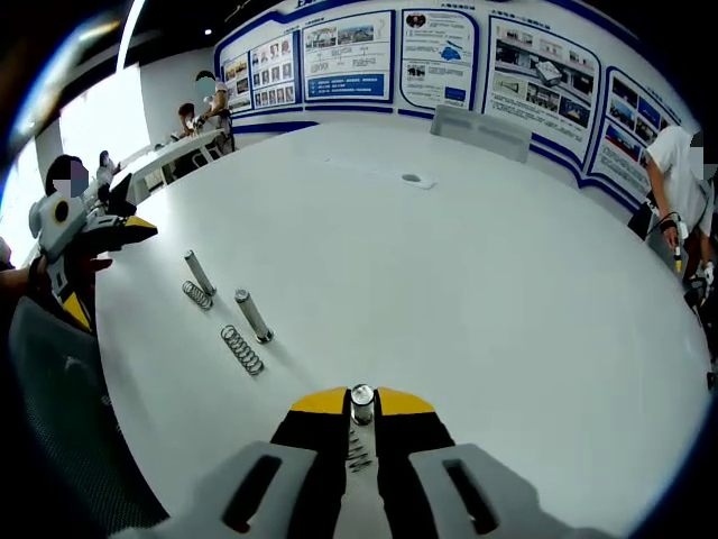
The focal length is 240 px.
Of the two, the spring at <357, 446> and the spot at pixel <259, 266>, the one nearest the camera is the spring at <357, 446>.
Depth comparison of the spot at pixel <394, 231> and the spot at pixel <356, 90>: the farther is the spot at pixel <356, 90>.
The range from the camera to the spot at pixel <554, 343> is 183 mm.
Along the camera's viewing axis, the spot at pixel <406, 319> is 211 mm out.
